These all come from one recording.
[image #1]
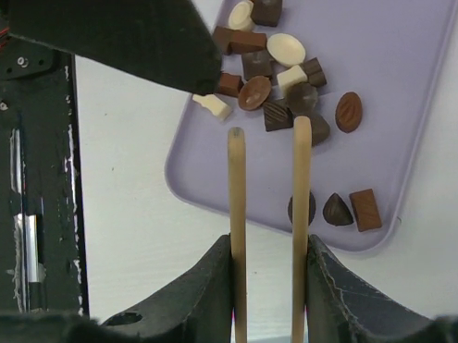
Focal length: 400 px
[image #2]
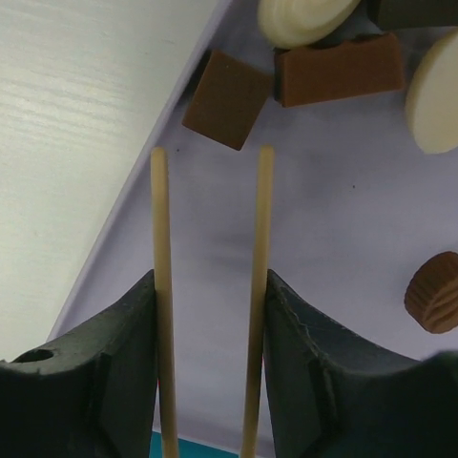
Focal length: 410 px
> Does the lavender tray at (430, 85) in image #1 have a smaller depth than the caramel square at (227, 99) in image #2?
No.
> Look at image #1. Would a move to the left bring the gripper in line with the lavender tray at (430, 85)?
No.
